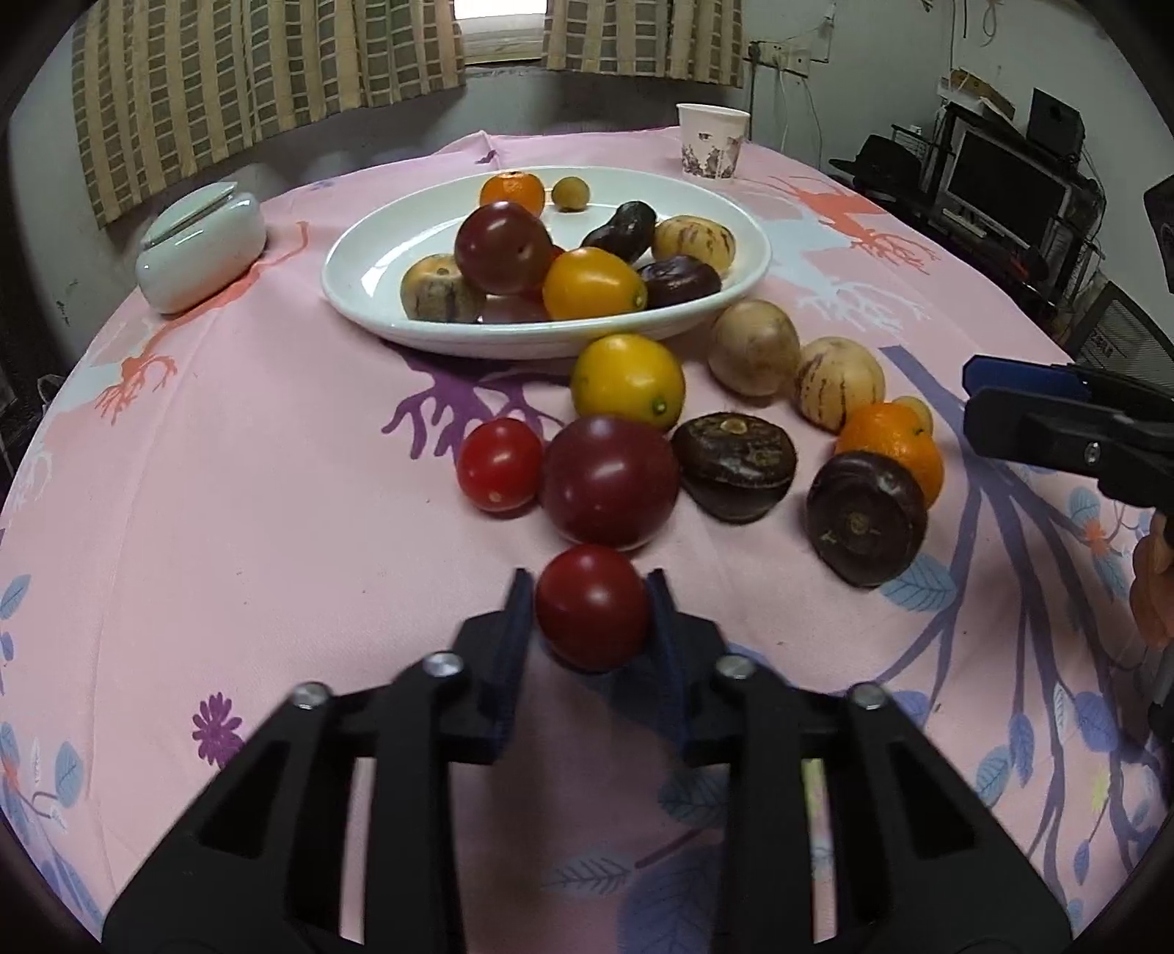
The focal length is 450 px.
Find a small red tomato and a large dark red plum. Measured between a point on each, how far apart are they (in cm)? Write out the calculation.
Small red tomato: pixel (593, 615), depth ≈ 10.0 cm
Large dark red plum: pixel (610, 481), depth ≈ 11.3 cm
Difference in the image plane ≈ 3.1 cm
Depth difference = 11.3 − 10.0 = 1.3 cm
Distance = √(difference in the image plane² + depth difference²) = √(3.1² + 1.3²) = 3.4 cm
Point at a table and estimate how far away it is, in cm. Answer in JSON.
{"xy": [221, 478], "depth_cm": 14.7}
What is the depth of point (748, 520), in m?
0.14
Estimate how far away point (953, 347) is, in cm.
21.4
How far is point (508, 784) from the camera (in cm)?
9.2
